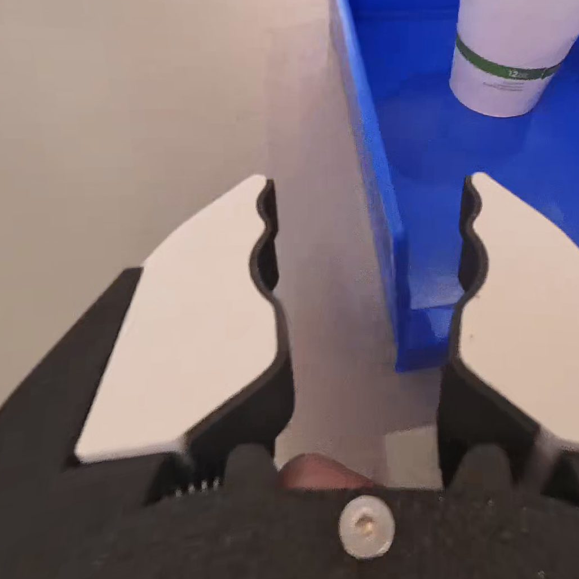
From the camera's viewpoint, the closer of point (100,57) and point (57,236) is point (57,236).
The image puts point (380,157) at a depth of 14 cm.
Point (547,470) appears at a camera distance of 6 cm.
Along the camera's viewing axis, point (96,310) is 9 cm out.
